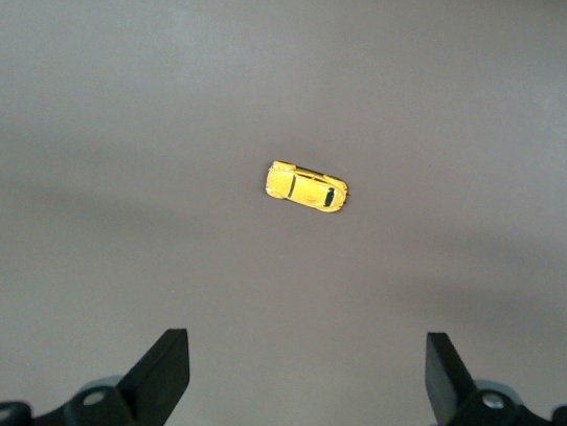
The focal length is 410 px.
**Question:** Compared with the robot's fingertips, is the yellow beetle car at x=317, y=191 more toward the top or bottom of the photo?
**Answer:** top

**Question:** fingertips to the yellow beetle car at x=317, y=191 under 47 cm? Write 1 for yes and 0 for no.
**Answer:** 1

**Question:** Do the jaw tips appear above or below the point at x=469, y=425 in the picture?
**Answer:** above

